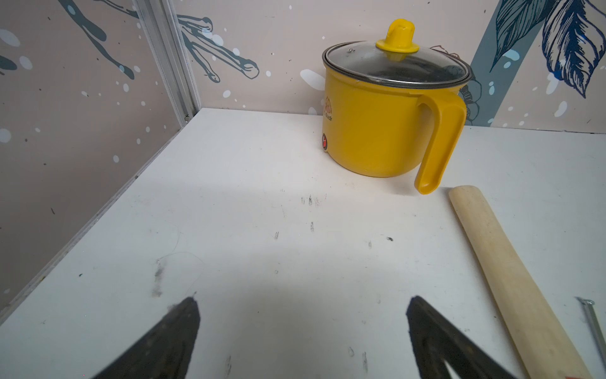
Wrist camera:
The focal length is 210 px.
Should the end effector go left or right so it's aligned with the handle at pixel 550,357?
I'd say right.
if the hand moves 4 cm straight ahead, does it still fall short of the handle at pixel 550,357
Answer yes or no.
no
Quick one: in the hand's frame, is the handle at pixel 550,357 up or down from the tool line, and how far?
Nudge it 7.6 cm down.
